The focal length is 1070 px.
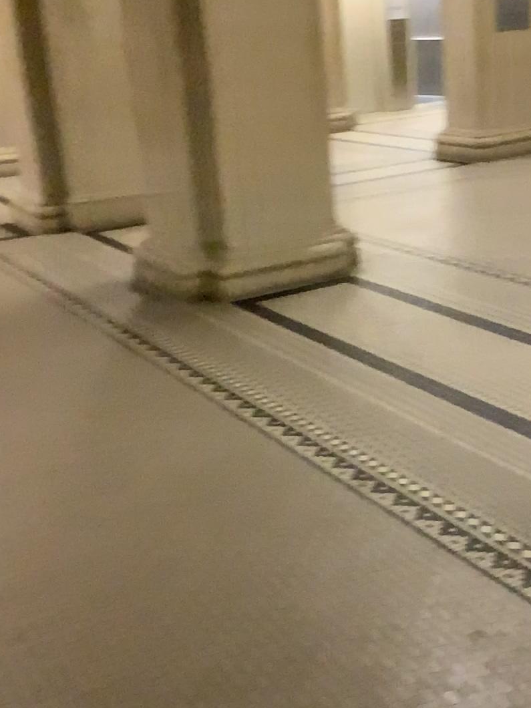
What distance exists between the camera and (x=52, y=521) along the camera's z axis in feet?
11.4

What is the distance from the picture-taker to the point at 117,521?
3427 millimetres

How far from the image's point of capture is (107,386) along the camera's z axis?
4.66 meters

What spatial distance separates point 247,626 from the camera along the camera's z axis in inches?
109

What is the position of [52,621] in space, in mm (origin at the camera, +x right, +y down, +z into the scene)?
(-558, 704, 2883)

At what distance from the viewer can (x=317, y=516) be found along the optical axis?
10.9 feet

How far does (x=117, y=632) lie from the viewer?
281 centimetres

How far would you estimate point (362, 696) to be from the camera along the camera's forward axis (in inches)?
96.3

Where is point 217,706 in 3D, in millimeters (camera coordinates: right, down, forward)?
(-108, 801, 2464)

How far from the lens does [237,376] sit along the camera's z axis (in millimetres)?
4646

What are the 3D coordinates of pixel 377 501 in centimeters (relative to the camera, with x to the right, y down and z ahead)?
(36, 47, 339)

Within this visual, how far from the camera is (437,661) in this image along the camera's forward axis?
254 centimetres
